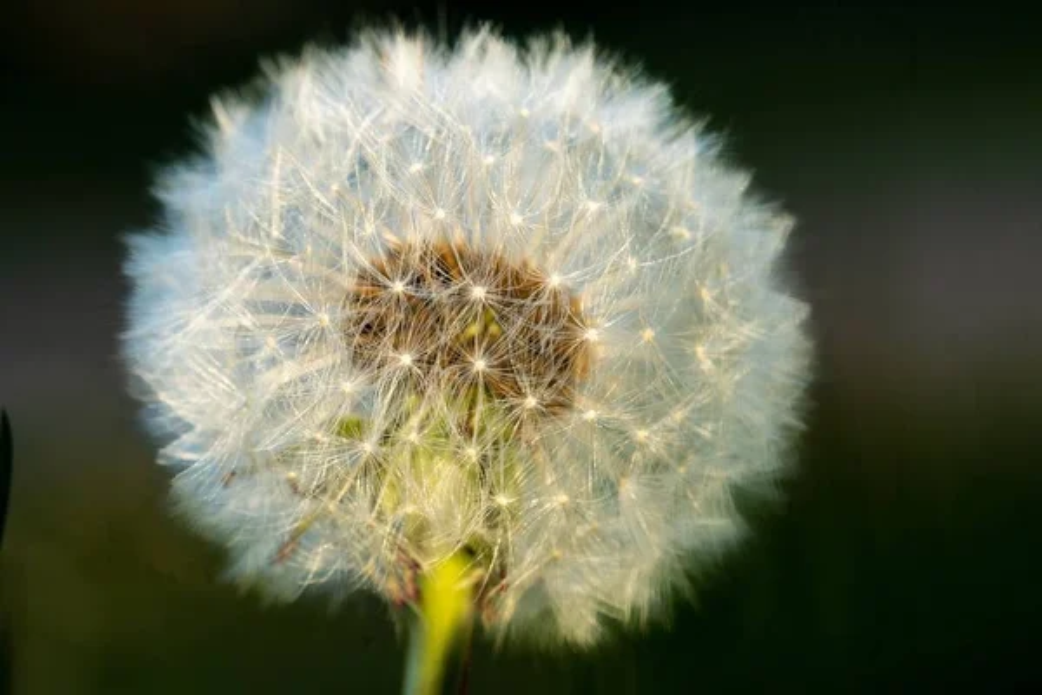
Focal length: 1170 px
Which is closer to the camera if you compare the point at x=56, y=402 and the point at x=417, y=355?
The point at x=417, y=355
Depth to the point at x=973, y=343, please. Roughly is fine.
4 in
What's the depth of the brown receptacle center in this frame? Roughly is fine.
3 in
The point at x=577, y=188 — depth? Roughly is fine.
3 in
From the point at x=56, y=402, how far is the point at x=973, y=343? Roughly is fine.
3 in
